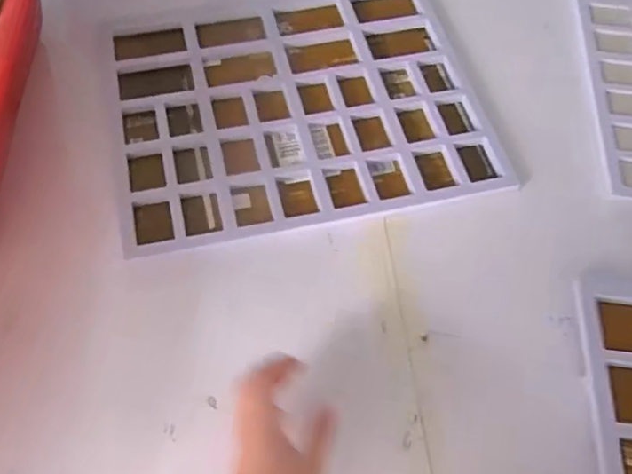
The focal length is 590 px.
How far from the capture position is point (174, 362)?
1.761ft

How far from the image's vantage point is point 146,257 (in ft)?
1.883

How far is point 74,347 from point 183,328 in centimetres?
10.1

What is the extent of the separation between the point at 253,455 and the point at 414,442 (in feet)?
0.534

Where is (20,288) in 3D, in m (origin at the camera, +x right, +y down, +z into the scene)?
(-0.285, 0.050, 0.554)

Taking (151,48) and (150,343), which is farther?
(151,48)

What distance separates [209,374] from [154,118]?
0.988 ft

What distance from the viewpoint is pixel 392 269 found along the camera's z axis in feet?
1.962

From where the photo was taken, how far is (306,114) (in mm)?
678

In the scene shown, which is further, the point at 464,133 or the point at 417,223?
the point at 464,133

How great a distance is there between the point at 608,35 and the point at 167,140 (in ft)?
1.872

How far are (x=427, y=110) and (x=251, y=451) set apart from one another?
43.2 cm

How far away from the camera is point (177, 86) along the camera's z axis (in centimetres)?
69.0

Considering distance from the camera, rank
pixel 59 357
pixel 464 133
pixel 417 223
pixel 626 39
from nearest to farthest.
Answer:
1. pixel 59 357
2. pixel 417 223
3. pixel 464 133
4. pixel 626 39

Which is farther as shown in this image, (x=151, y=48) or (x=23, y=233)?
(x=151, y=48)

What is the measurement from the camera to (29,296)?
1.810ft

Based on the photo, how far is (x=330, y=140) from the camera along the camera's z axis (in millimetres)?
669

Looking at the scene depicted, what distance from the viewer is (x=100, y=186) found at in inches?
24.06

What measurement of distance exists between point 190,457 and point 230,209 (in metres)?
0.245

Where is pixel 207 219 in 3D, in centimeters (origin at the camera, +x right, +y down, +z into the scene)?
(-11.5, -1.8, 61.2)

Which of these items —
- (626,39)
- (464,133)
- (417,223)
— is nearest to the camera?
(417,223)

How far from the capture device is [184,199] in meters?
0.617

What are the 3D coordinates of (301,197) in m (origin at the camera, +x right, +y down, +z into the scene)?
(-0.016, -0.043, 0.628)
